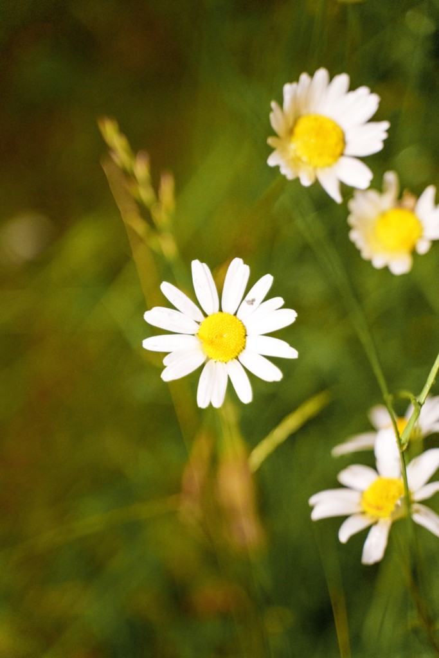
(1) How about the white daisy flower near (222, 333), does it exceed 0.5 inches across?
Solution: yep
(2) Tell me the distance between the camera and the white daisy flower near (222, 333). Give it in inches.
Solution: 5.9
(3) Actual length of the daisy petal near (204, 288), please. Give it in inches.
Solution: 0.4
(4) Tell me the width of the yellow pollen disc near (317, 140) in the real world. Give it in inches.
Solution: 0.5
